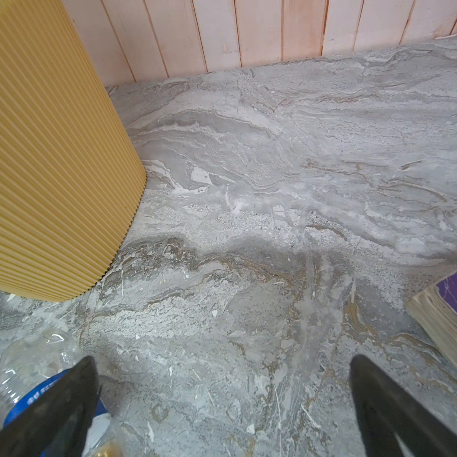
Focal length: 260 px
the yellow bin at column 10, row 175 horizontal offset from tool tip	Left by 5.5in
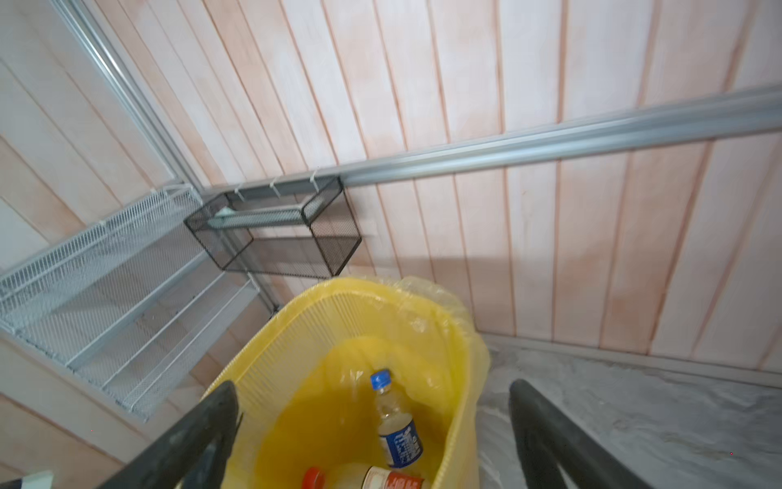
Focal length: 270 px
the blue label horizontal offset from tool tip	Right by 1.7in
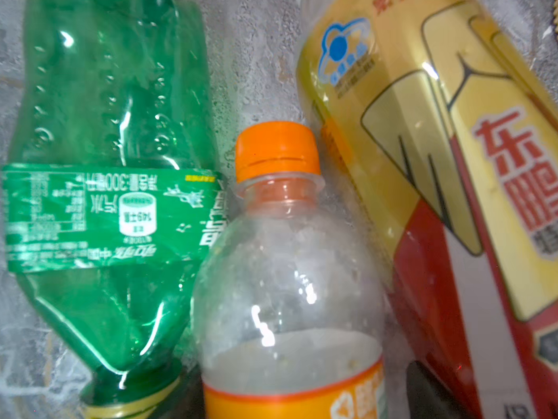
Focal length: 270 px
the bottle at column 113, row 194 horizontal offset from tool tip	Left by 2.5in
